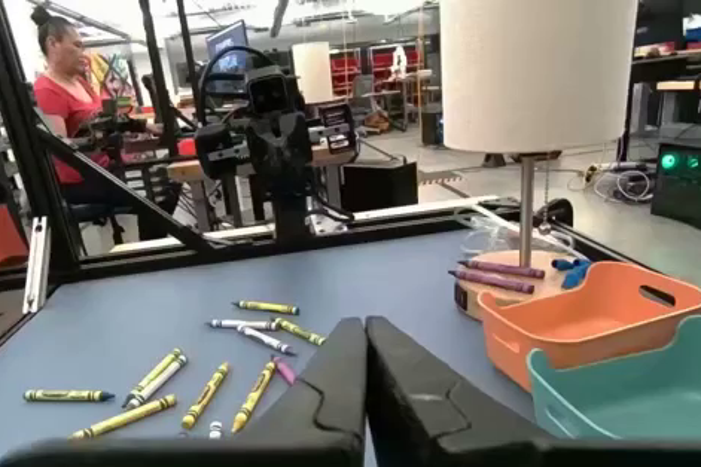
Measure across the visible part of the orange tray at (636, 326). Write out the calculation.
True span: about 16.4 cm
Opposite edges: (487, 346), (700, 290)
Span in the image = sqrt((700 - 487)^2 + (346 - 290)^2) = 220 px
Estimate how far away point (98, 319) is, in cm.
60.3
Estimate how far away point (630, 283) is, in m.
0.423
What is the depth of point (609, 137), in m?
0.368
